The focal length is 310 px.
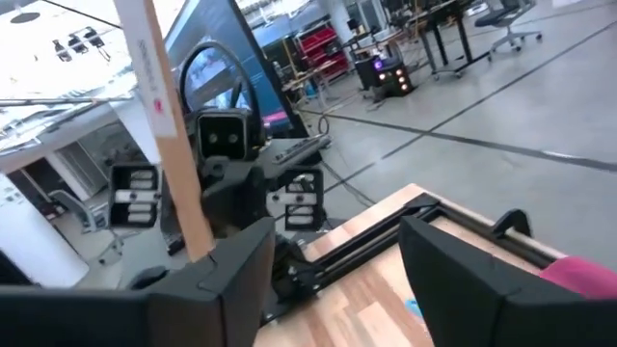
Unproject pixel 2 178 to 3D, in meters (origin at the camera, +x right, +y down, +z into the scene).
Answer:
(-3.295, 0.044, 3.333)

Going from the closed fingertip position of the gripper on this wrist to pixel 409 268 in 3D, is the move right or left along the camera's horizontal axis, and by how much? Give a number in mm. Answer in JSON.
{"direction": "right", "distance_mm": 21}

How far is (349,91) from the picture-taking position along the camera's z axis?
6.191 m

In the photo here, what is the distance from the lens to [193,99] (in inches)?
48.49

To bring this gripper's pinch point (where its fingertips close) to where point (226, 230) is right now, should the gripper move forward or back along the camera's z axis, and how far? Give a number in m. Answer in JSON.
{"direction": "forward", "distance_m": 0.113}

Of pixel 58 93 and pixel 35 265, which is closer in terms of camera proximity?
pixel 35 265

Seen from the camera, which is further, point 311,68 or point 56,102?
point 311,68

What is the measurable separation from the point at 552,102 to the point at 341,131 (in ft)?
8.309

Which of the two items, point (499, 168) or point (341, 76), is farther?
point (341, 76)

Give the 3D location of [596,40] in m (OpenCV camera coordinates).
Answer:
(3.178, -1.489, 3.427)

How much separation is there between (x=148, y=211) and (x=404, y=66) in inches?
194.45

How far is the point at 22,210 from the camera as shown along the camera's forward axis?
11.149 ft

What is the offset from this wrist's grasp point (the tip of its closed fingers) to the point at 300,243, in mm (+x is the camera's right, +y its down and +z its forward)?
(-32, 160, 703)

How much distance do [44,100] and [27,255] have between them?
2.038 metres

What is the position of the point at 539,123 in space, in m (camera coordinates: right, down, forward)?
(1.853, -0.408, 2.483)

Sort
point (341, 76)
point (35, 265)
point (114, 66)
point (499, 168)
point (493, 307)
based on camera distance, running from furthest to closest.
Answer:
1. point (341, 76)
2. point (114, 66)
3. point (35, 265)
4. point (499, 168)
5. point (493, 307)

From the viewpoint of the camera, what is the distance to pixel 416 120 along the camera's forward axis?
12.096ft

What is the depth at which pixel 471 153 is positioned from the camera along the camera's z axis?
2.538 m

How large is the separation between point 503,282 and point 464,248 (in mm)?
17

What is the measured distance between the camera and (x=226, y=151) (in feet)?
0.974

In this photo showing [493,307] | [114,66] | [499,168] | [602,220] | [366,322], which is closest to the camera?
[493,307]

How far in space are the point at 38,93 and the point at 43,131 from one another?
484mm

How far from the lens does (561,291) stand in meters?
0.059

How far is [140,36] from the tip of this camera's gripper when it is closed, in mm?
126

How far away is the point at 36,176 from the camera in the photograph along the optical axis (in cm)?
414.8

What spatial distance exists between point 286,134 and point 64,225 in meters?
4.870

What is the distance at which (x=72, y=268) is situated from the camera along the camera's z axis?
3657 millimetres
